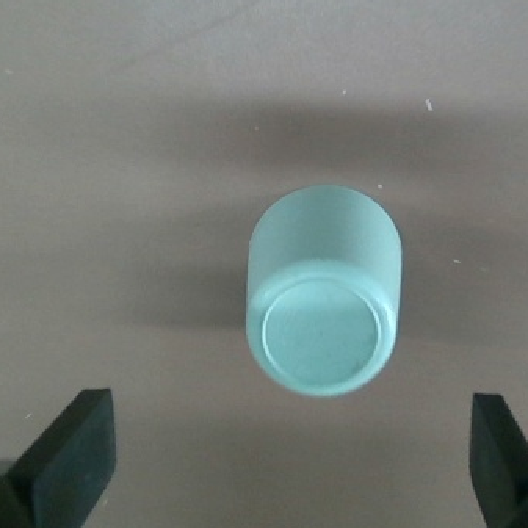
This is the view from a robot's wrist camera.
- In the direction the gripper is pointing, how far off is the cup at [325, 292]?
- About 2.2 in, forward only.
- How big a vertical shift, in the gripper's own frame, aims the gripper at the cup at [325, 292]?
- Go 0.6 in up.
